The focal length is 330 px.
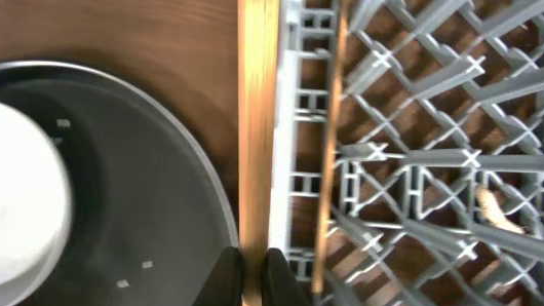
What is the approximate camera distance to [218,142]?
288mm

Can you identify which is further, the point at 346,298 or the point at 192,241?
the point at 192,241

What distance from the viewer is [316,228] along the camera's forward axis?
10.84 inches

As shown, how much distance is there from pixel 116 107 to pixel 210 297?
0.26 metres

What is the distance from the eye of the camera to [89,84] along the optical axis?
282 mm

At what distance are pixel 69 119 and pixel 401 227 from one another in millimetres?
297

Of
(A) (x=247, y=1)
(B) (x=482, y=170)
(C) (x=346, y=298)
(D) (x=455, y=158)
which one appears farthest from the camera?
(B) (x=482, y=170)

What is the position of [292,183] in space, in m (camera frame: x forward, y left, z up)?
(0.272, -0.016, -0.024)

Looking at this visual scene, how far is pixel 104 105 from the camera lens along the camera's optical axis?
28.5 centimetres

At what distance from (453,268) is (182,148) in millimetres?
236

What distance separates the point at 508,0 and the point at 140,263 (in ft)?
1.23

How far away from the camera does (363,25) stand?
269 mm

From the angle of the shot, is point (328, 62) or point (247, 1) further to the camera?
point (328, 62)

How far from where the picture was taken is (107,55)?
292 millimetres

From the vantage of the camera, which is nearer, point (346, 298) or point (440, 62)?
point (346, 298)

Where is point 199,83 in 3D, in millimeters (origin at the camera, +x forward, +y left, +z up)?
(291, 64, 62)

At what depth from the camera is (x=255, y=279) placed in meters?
0.09

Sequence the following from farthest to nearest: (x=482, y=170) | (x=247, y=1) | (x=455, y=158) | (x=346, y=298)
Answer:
(x=482, y=170) → (x=346, y=298) → (x=455, y=158) → (x=247, y=1)

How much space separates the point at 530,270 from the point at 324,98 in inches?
8.27

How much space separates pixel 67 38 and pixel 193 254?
22.9cm

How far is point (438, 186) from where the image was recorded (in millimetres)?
269

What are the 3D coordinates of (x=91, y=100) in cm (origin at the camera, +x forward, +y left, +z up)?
(28.5, 16.1, 4.7)

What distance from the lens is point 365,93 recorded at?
0.28 meters
